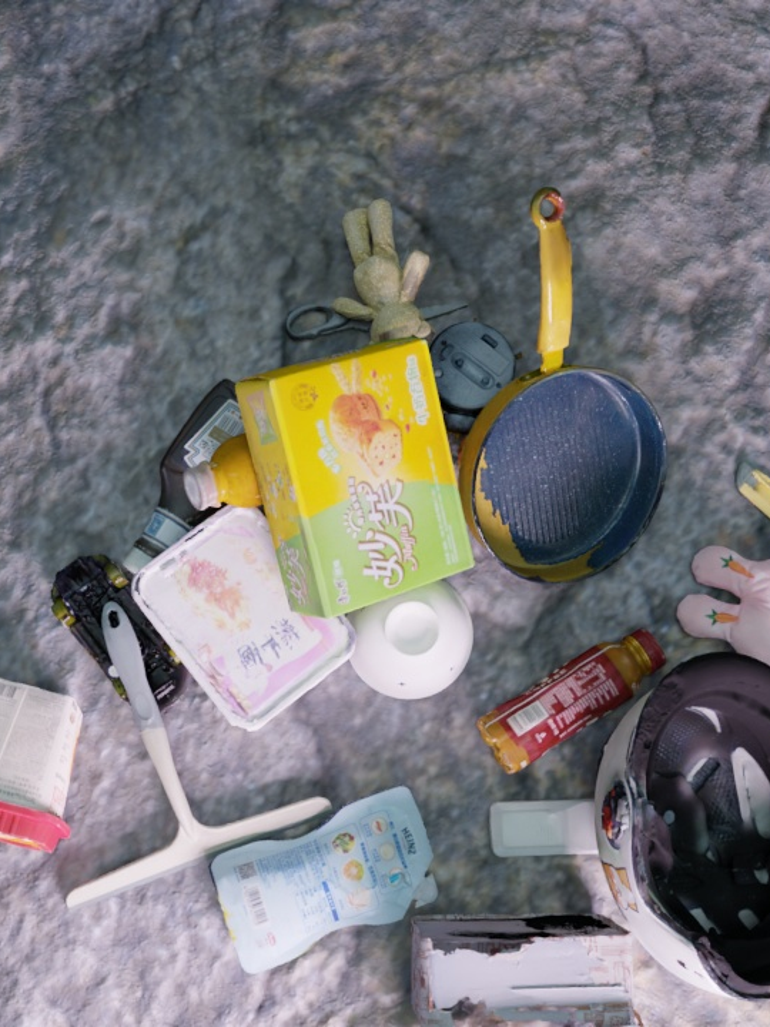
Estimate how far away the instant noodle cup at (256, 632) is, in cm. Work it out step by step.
Opposite edges: (183, 537), (304, 694)
True span ≈ 17.6 cm
Span in the image = sqrt((304 - 183)^2 + (694 - 537)^2) = 198 px
Focal length ≈ 1310 px
Distance = focal length * true span / span in the image = 1310 * 17.6 / 198 = 116.4 cm
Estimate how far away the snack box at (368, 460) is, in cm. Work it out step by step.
Opposite edges: (324, 359), (381, 601)
True span ≈ 21.2 cm
Span in the image = sqrt((381 - 324)^2 + (601 - 359)^2) = 249 px
Distance = focal length * true span / span in the image = 1310 * 21.2 / 249 = 111.5 cm
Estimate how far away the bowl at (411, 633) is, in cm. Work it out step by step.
Opposite edges: (353, 640), (473, 640)
True span ≈ 10.7 cm
Span in the image = 473 - 353 = 120 px
Distance = focal length * true span / span in the image = 1310 * 10.7 / 120 = 116.8 cm
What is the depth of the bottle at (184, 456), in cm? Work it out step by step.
Opposite edges: (219, 381), (142, 568)
True span ≈ 18.4 cm
Span in the image = sqrt((219 - 142)^2 + (568 - 381)^2) = 202 px
Distance = focal length * true span / span in the image = 1310 * 18.4 / 202 = 119.3 cm
